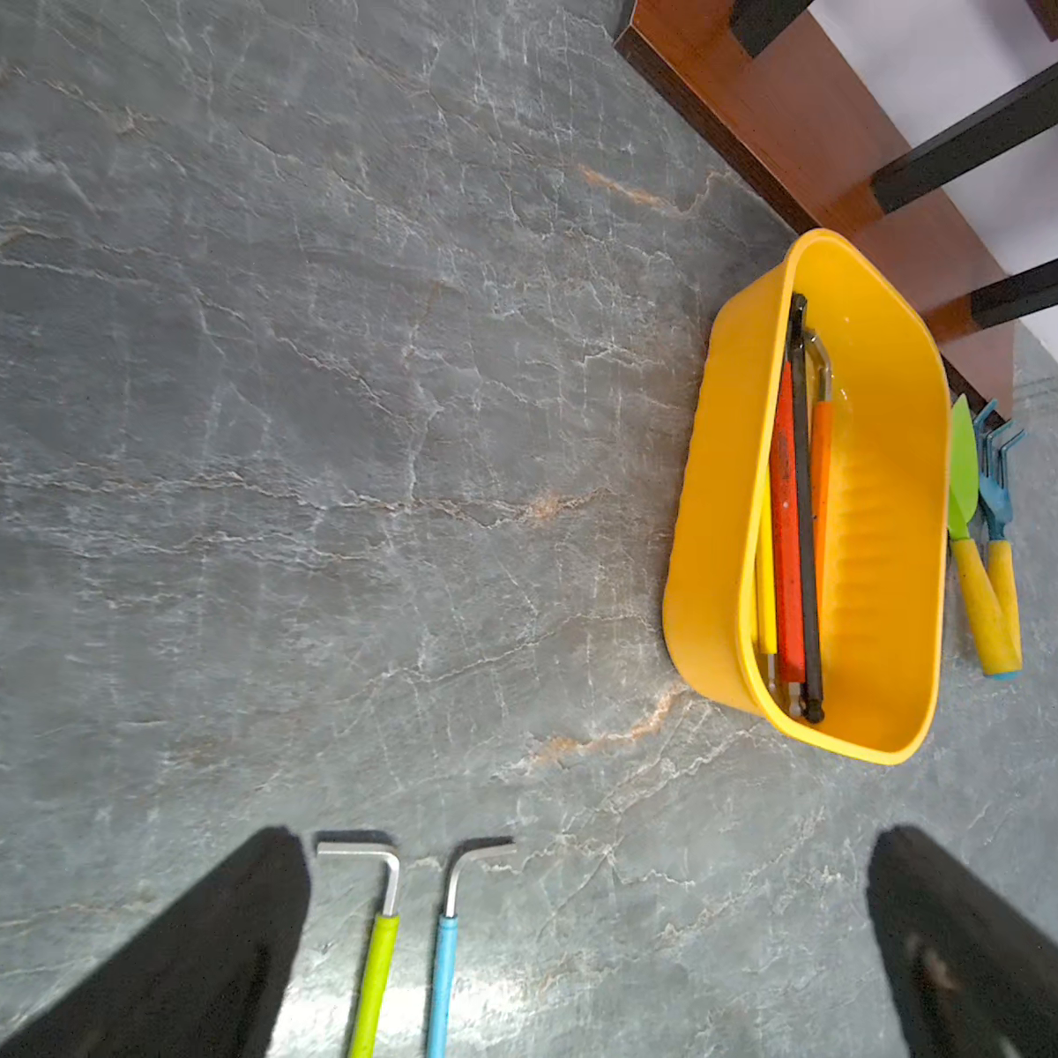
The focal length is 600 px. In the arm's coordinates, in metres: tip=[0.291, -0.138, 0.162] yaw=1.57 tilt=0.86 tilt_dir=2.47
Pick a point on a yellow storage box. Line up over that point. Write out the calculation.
Yellow storage box: at (884, 553)
Where the gripper would land: (337, 732)
Offset right in the picture ≈ 0.299 m
Offset up in the picture ≈ 0.075 m
Picture right, in the arm's axes = (cos(yaw), sin(yaw)) = (cos(1.57), sin(1.57)) = (0.001, 1.000)
Picture up, in the arm's axes = (-sin(yaw), cos(yaw)) = (-1.000, 0.001)
Move = offset right * picture right + offset up * picture up = 0.299 * (0.001, 1.000) + 0.075 * (-1.000, 0.001) = (-0.075, 0.299) m
New position = tip + move = (0.291, -0.138) + (-0.075, 0.299) = (0.216, 0.161) m
Distance to move = sqrt((-0.075)^2 + 0.299^2) = 0.308 m
Already lined up (within 0.02 m)? 0.308 >= 0.02, so no
